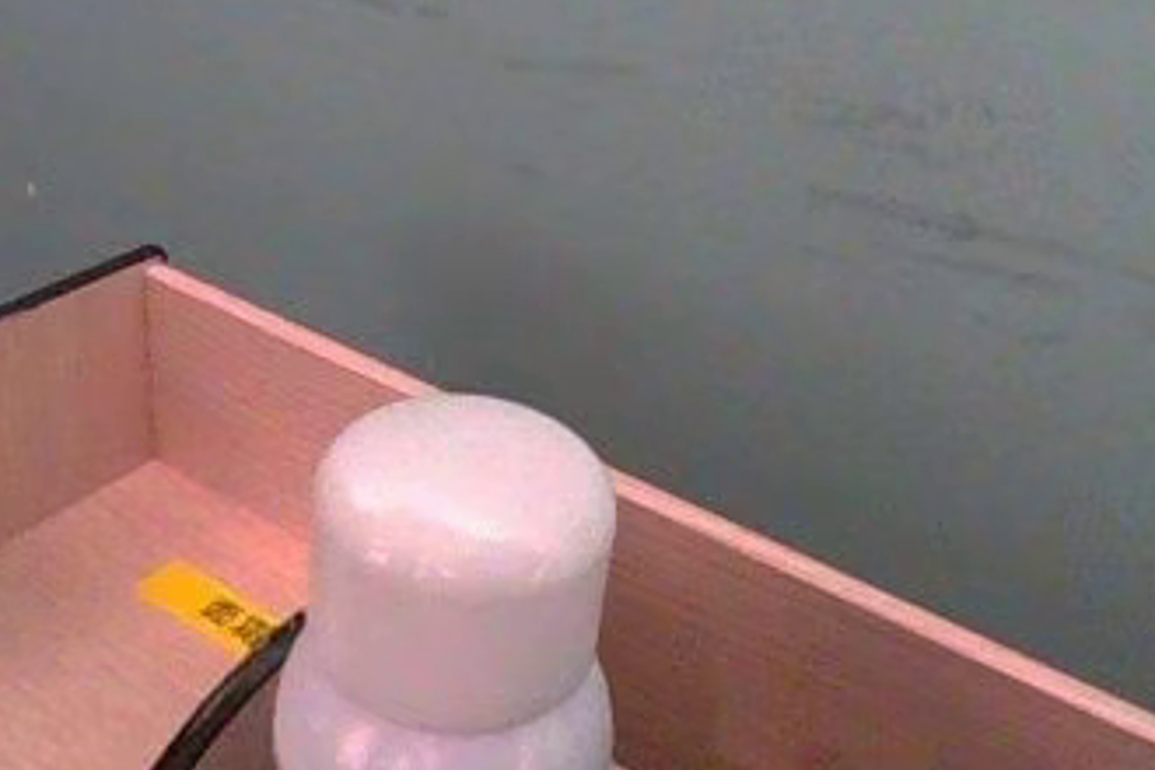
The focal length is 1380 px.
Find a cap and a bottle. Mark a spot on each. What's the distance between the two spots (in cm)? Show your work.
Cap: at (467, 512), depth: about 15.0 cm
Bottle: at (442, 705), depth: about 15.7 cm
Difference across the image: about 2.2 cm
Depth difference = 15.7 - 15.0 = 0.7 cm
Straight-line distance = sqrt(difference across the image^2 + depth difference^2) = sqrt(2.2^2 + 0.7^2) = 2.3 cm
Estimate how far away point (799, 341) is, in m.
0.33
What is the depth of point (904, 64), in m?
0.28
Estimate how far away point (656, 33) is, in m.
0.32
